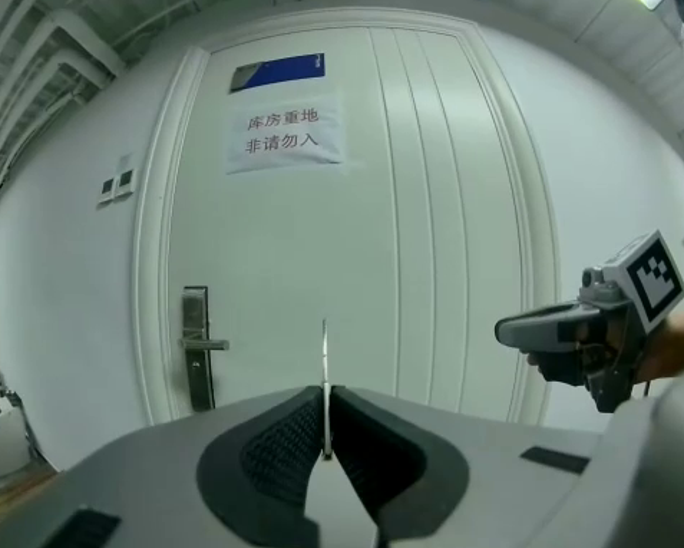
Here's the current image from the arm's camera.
Operator: From where this photo was taken, how far away is the spot at x=124, y=240? Answer in cm.
Robot: approx. 46.3 cm
Operator: Check: the spot at x=274, y=168 nearer than 20 cm to camera? Yes or no?
Robot: no
Operator: Could you estimate how far the spot at x=317, y=101 is from the camera? Answer in cm.
Robot: approx. 48.6 cm
Operator: Give me the depth of the spot at x=333, y=221. Answer in cm.
Robot: approx. 46.4 cm
Operator: Give the depth of the spot at x=141, y=180 relative to the camera. Answer in cm.
Robot: approx. 47.0 cm
